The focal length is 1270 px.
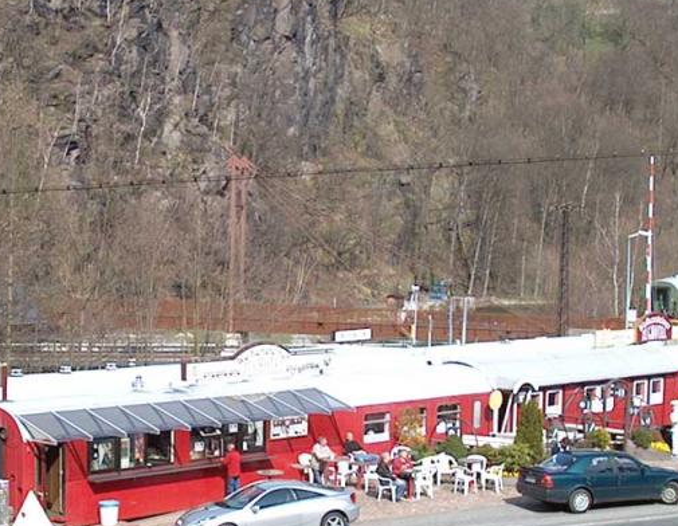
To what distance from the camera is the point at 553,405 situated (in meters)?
38.1

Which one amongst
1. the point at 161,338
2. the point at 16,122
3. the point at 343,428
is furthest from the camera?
the point at 16,122

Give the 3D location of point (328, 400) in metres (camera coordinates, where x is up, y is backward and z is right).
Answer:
(-3.39, -31.03, -0.26)

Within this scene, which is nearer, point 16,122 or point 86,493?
point 86,493

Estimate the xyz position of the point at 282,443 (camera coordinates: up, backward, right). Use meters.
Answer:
(-4.33, -30.14, -1.35)

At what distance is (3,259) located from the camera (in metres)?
50.0

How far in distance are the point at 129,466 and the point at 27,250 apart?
27.6 m

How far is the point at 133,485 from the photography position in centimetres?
2690

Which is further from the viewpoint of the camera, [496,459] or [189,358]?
[189,358]

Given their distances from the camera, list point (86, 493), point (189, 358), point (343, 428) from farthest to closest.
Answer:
point (189, 358) > point (343, 428) > point (86, 493)

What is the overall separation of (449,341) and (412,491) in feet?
89.7

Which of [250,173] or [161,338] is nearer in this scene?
[161,338]

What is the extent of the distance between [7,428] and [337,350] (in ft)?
45.7

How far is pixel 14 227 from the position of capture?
165 ft

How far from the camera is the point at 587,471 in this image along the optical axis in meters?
27.9

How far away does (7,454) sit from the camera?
25.7 m

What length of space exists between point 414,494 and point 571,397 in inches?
413

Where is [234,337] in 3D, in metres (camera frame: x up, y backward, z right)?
(-3.36, -56.96, -4.73)

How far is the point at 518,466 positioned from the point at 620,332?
15456 millimetres

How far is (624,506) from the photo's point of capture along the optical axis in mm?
28504

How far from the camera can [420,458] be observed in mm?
32033

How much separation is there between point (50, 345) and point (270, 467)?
22.2 metres

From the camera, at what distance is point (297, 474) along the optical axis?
3031 cm
